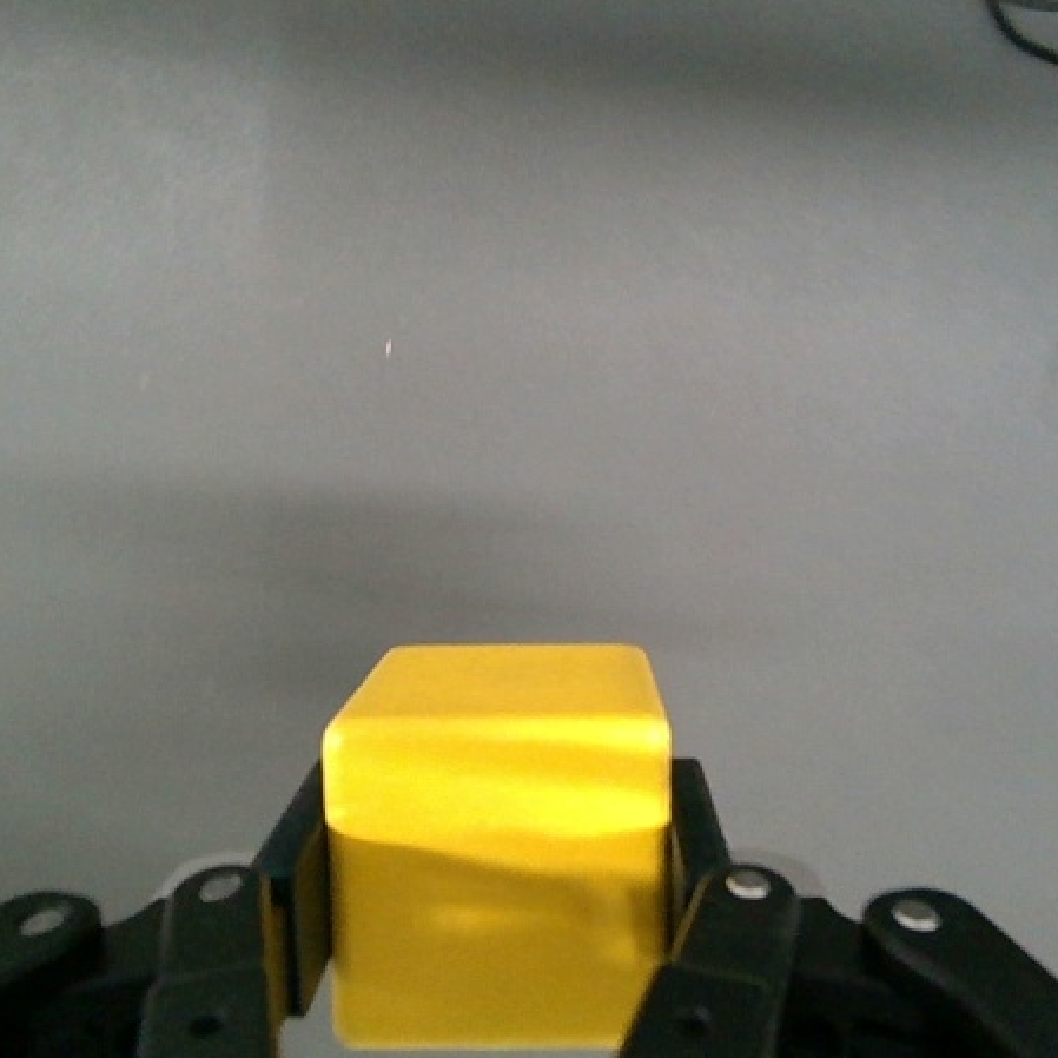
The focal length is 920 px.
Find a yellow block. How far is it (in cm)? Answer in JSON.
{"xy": [491, 774], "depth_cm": 12.8}
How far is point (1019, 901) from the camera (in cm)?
46.1
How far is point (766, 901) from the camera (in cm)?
11.1
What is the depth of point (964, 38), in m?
0.391
